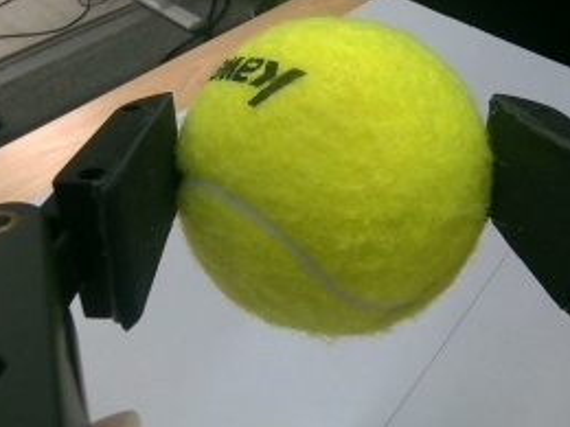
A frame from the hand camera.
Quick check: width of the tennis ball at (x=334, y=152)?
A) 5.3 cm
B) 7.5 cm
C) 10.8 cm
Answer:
A
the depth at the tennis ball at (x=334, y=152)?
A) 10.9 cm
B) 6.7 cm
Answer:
B
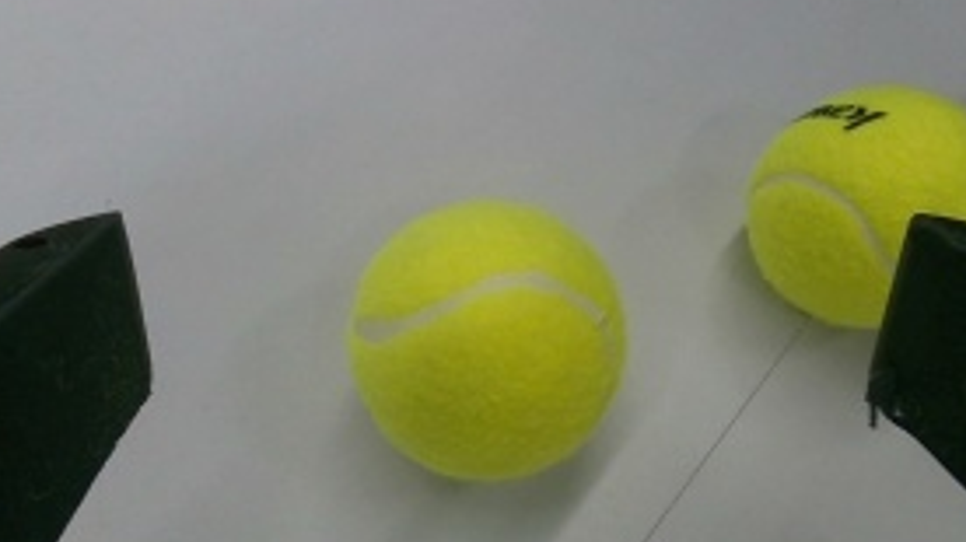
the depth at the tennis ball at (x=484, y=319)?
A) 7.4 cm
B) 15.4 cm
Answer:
B
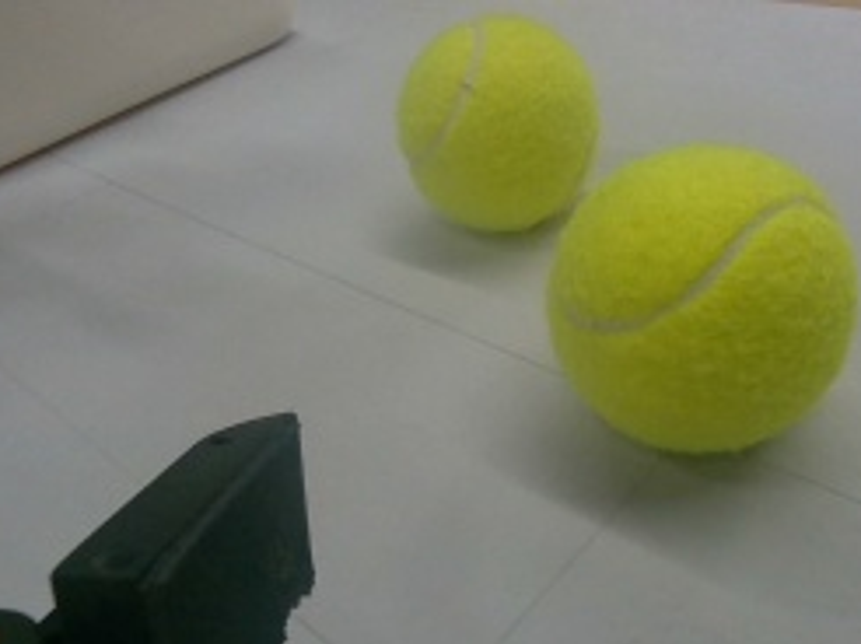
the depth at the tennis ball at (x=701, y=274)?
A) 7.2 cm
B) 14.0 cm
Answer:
B
